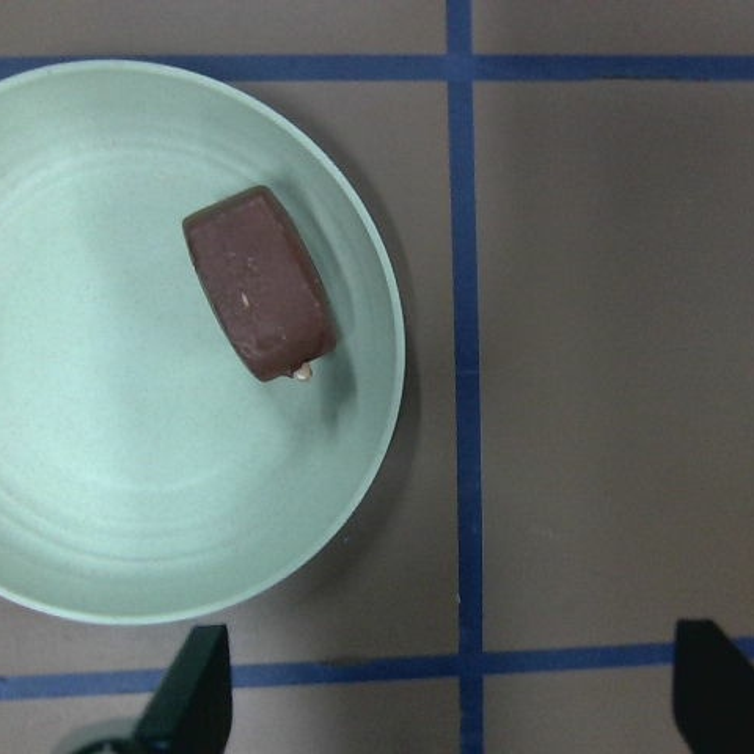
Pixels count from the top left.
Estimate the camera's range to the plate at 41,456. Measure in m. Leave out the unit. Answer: 0.280
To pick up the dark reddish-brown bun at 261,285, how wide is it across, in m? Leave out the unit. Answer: 0.037
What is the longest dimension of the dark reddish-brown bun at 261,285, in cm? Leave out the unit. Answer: 6.6
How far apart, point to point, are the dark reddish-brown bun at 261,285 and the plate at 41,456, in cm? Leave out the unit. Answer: 11.8
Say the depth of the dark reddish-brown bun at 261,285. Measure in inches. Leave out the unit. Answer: 9.4
